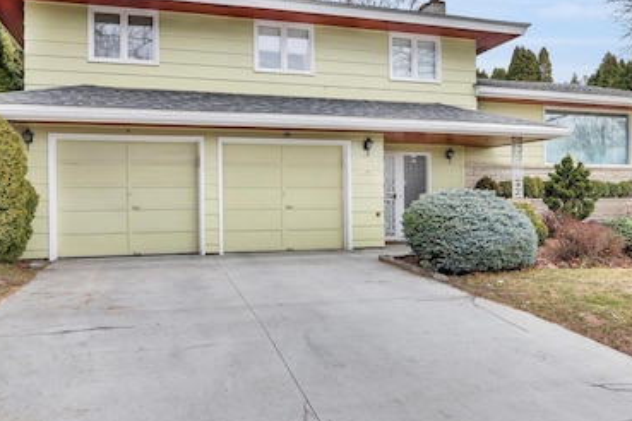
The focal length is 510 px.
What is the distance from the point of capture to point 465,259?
780 centimetres

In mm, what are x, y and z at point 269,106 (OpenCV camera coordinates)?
(-934, -2096, 10276)

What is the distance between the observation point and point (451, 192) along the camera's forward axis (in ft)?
27.8

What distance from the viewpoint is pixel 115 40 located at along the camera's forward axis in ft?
34.5

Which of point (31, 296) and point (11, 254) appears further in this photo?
point (11, 254)

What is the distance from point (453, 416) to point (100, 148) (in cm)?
855

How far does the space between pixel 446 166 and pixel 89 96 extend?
814cm

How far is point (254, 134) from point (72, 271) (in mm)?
4354

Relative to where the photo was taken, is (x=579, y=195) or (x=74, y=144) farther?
(x=579, y=195)

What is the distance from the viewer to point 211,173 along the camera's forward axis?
33.9ft

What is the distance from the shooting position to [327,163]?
11134 millimetres

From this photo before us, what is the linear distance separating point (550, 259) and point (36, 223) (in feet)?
30.5

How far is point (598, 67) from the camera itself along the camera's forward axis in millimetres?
25674

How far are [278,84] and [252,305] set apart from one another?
6641mm

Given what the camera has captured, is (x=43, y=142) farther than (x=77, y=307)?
Yes

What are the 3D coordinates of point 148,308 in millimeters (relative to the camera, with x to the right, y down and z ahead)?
(-1925, 1120, 5904)

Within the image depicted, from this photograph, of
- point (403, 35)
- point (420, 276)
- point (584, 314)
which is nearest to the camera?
point (584, 314)

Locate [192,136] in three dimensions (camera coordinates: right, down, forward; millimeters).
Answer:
(-2478, -1507, 10251)

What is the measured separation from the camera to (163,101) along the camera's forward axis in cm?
961

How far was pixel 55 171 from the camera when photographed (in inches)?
377

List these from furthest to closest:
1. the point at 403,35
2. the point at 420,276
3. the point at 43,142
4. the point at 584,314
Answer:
the point at 403,35 > the point at 43,142 > the point at 420,276 > the point at 584,314

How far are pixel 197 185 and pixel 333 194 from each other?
2892 millimetres

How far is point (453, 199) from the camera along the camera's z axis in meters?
8.25
